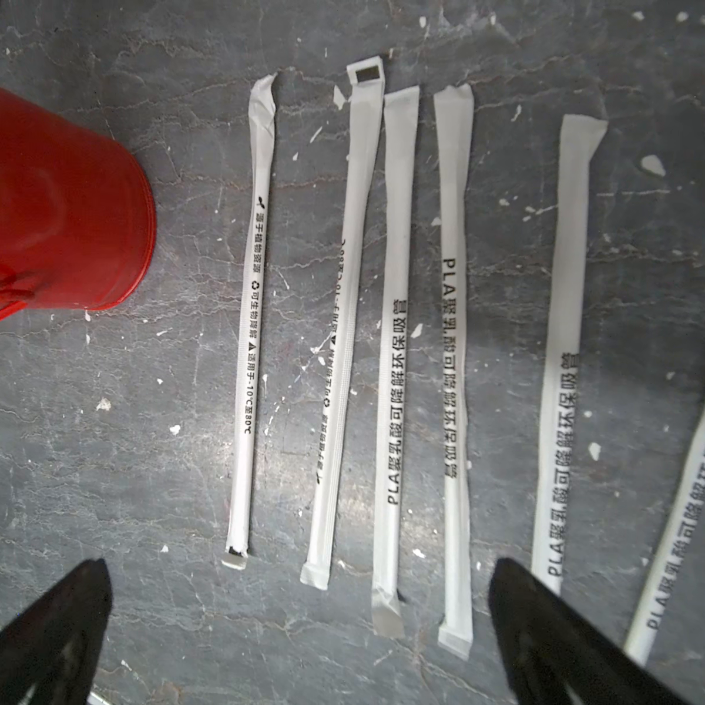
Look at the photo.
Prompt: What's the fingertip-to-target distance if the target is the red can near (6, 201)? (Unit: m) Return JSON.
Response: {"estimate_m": 0.157}

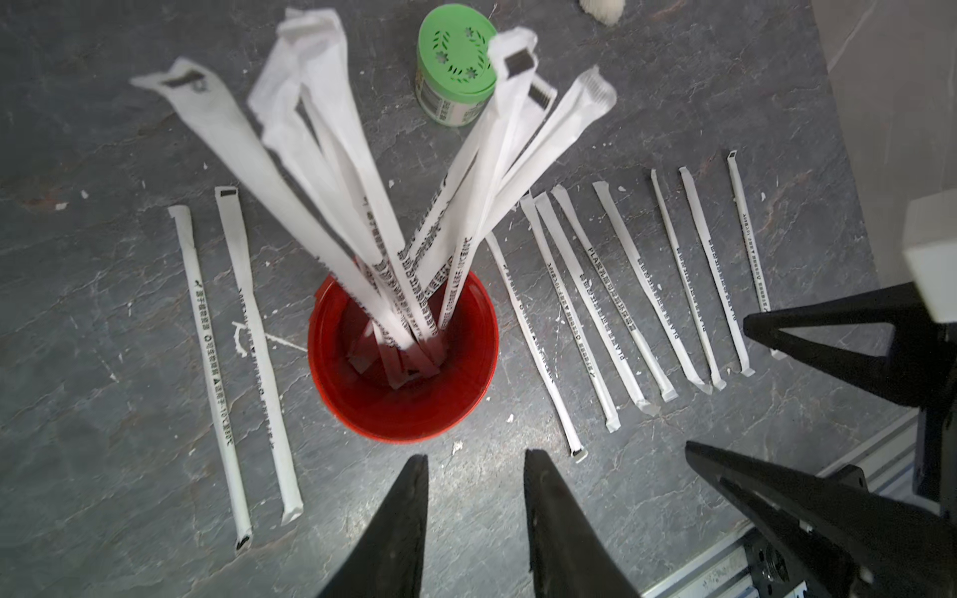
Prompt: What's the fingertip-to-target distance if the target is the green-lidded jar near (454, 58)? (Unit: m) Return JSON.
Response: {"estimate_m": 0.267}

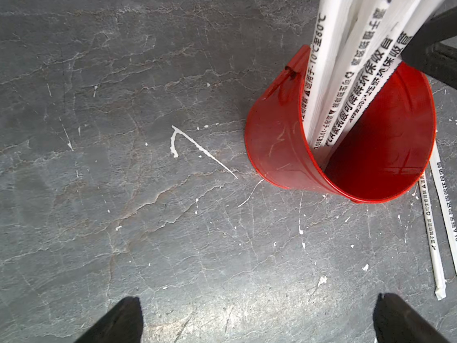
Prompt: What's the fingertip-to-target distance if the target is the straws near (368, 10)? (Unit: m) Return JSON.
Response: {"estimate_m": 0.111}

